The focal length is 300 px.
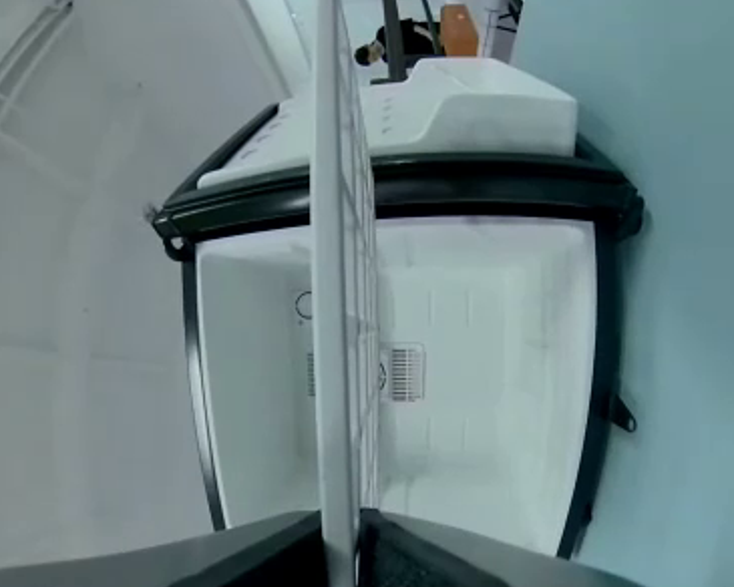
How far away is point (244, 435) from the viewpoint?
0.342 metres

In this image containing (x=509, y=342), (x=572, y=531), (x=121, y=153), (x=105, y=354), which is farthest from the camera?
(x=121, y=153)

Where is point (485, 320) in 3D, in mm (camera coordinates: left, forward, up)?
(-182, 453, -37)

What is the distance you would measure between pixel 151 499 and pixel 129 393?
3.468 ft

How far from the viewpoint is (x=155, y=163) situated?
2740mm

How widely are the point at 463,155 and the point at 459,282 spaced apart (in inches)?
9.80

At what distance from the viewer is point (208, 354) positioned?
30.4 cm

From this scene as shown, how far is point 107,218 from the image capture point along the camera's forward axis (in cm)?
221.0

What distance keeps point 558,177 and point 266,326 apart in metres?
0.385

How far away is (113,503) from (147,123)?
3.716 metres

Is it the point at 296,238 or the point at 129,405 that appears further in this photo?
the point at 129,405

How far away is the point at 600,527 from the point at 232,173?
0.531 meters

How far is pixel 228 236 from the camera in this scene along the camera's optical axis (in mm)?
306

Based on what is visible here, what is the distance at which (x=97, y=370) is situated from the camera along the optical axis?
1954 millimetres

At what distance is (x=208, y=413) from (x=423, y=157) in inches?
13.09

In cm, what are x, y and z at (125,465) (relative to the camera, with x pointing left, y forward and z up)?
(216.1, 193.3, -141.9)

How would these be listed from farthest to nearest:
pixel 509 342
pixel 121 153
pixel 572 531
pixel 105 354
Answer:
pixel 121 153, pixel 105 354, pixel 509 342, pixel 572 531

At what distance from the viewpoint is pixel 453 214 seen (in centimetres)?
27.2

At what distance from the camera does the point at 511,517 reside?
30.3 cm

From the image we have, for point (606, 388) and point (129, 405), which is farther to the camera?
point (129, 405)

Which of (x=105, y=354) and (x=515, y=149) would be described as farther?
(x=105, y=354)

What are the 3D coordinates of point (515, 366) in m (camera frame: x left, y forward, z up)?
(-0.226, 0.425, -0.103)

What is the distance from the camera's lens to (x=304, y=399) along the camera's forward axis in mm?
481
